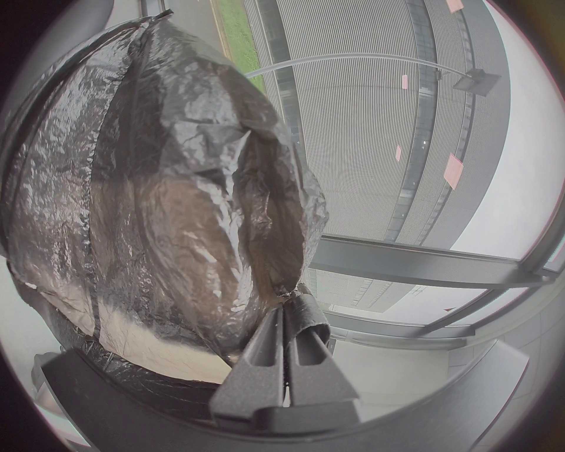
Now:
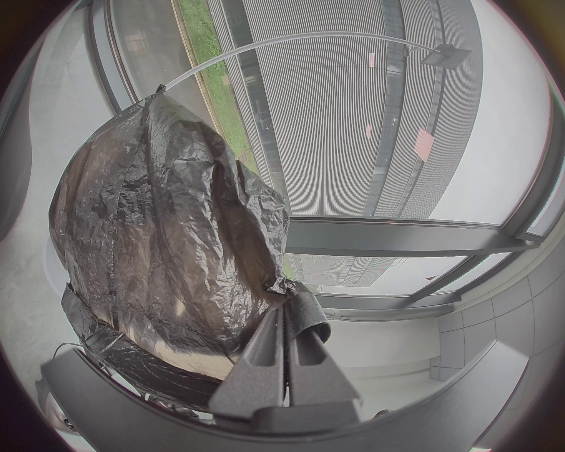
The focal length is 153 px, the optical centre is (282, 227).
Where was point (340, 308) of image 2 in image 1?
[352, 330]
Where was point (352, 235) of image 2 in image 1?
[379, 260]
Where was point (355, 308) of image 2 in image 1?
[368, 332]
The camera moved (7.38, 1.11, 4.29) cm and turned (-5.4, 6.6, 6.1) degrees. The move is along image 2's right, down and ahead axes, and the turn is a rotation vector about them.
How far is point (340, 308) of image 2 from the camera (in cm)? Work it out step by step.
Same point in image 1: (352, 330)
Lens distortion: too large to triangulate
Estimated depth ≈ 183.8 cm
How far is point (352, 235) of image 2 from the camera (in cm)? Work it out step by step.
Same point in image 1: (379, 260)
Lens distortion: too large to triangulate
Estimated depth ≈ 64.0 cm
